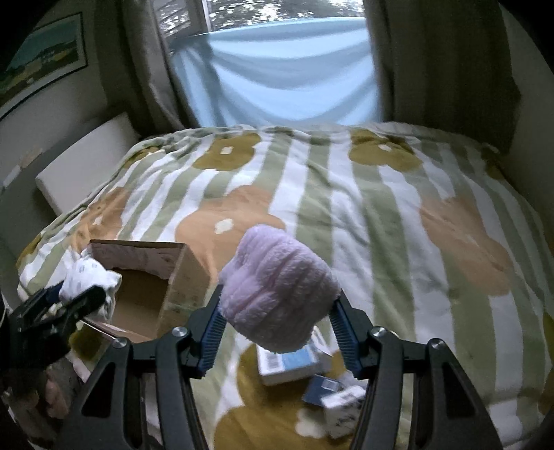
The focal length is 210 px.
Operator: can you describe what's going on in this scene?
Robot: a black gripper is holding a fluffy pale mauve bundle above a bed with a striped, flowery cover. an open cardboard box sits on the left near another black gripper and a crumpled white item, and a few small packets lie on the bed. behind the bed there's a window covered with light blue cloth.
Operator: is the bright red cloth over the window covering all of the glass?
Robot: no, and the cloth is light blue, not red
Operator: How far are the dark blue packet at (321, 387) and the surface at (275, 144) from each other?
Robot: approximately 698 millimeters
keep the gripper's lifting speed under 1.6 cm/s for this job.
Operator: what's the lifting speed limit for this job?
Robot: 1.6 cm/s
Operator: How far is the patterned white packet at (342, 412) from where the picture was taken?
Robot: approximately 157 millimeters
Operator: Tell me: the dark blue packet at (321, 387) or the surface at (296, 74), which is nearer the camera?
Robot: the dark blue packet at (321, 387)
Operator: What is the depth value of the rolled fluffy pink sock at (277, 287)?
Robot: approximately 93 millimeters
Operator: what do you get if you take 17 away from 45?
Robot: 28
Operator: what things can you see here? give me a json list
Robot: ["bed with patterned cover", "open cardboard box", "fluffy mauve bundle", "crumpled white item", "white and blue packets", "dark blue packet", "black grippers", "window", "light blue cloth", "dark curtains", "framed picture"]
